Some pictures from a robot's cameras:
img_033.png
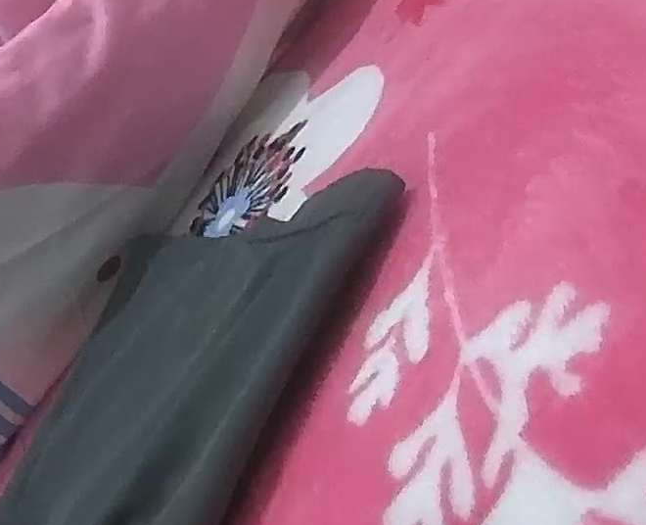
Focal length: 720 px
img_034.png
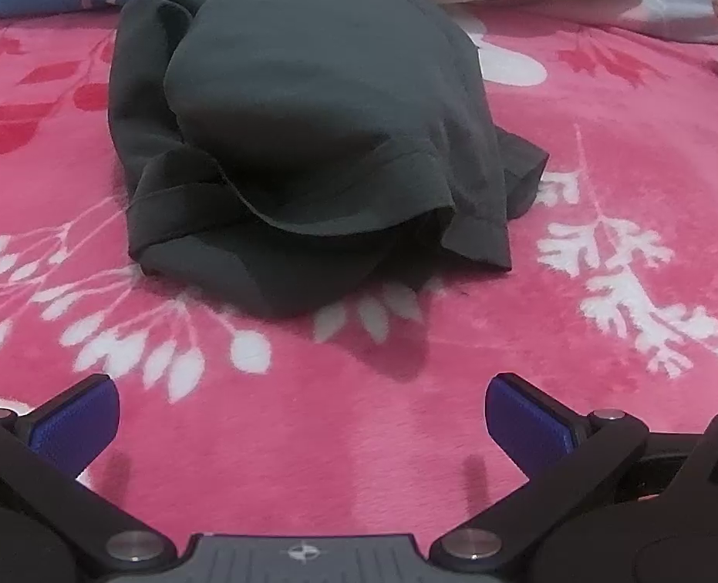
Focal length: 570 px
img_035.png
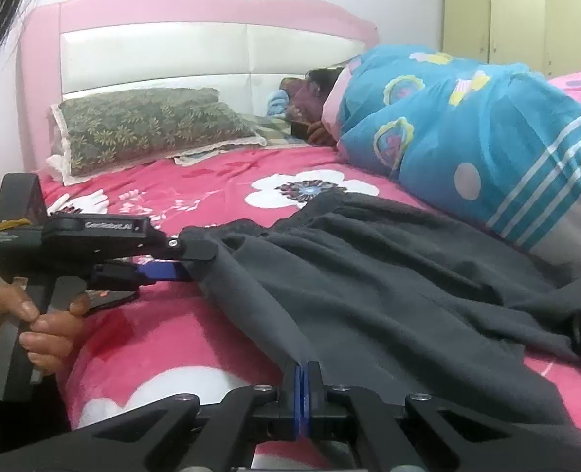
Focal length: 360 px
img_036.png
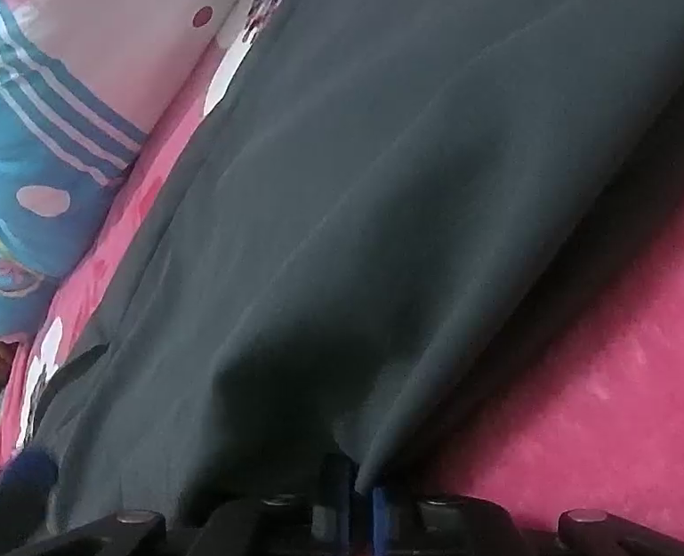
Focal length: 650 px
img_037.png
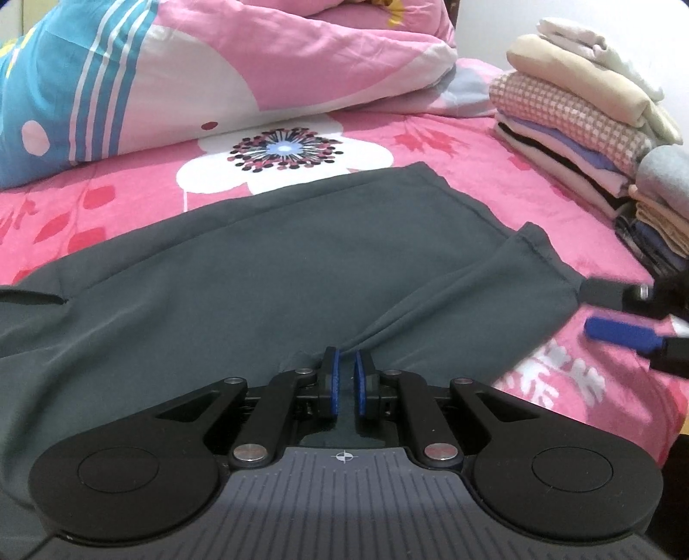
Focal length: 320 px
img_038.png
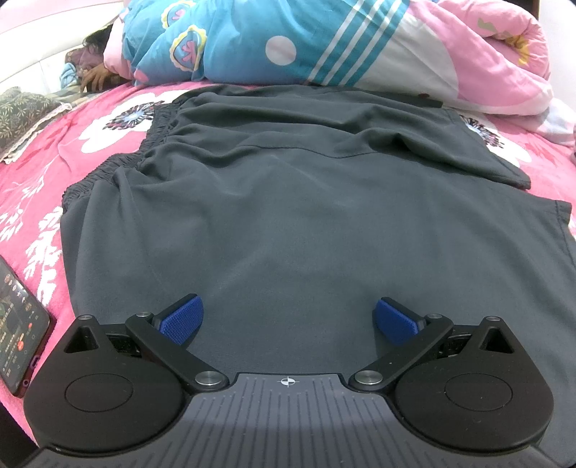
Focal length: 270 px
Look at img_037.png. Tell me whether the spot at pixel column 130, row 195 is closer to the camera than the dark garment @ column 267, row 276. No
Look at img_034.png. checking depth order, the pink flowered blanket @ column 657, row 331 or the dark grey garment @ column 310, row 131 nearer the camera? dark grey garment
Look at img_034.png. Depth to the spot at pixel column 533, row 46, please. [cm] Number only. 47.1
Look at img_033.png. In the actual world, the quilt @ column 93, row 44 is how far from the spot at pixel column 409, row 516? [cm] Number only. 33.8
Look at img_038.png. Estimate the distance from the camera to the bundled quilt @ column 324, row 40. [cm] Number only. 34.1
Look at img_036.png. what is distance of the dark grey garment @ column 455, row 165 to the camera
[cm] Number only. 12.0
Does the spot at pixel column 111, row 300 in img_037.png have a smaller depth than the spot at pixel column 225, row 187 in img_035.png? Yes
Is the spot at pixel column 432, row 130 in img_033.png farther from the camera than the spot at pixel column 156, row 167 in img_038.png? Yes
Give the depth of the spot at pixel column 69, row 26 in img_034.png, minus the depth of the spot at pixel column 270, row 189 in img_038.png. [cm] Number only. 25.9
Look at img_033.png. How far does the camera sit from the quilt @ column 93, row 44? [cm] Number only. 39.8
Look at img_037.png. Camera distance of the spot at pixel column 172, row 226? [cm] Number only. 20.5
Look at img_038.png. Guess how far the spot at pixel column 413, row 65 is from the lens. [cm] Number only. 33.3
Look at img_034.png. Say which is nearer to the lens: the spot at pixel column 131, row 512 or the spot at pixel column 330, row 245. spot at pixel column 131, row 512
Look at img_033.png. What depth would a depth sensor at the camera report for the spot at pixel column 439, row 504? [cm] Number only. 15.5
